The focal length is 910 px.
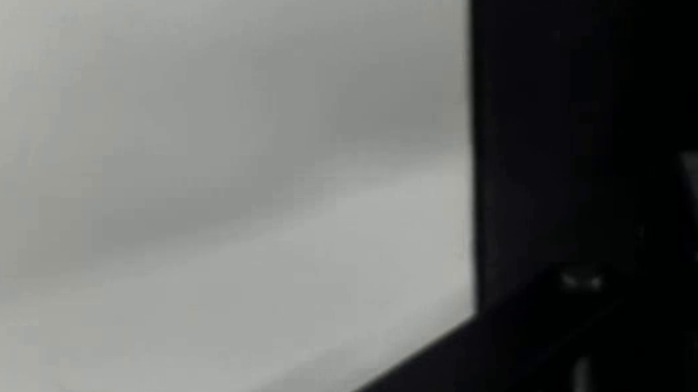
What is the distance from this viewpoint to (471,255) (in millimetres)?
150

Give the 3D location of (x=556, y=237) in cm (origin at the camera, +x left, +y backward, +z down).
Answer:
(-3.7, -16.0, 0.8)

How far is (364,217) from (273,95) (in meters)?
0.026

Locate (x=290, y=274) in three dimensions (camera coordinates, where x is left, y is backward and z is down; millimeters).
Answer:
(7, -129, 10)

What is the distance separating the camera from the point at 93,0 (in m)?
0.100

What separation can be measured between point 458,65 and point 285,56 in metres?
0.029

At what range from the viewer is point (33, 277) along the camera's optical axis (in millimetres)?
109

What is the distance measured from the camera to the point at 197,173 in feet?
0.378

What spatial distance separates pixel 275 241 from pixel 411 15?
0.116 feet

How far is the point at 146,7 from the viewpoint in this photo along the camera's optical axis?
0.103 m

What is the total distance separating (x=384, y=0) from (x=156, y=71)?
0.032 metres

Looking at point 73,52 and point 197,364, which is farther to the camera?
point 197,364

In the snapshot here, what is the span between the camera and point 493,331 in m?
0.114

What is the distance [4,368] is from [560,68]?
0.286ft

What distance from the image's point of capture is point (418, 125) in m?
0.132

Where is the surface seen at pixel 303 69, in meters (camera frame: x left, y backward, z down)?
(0.005, -0.118, -0.016)

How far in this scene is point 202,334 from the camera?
0.125 m

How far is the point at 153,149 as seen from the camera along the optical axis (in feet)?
0.364

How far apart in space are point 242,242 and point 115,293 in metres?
0.016
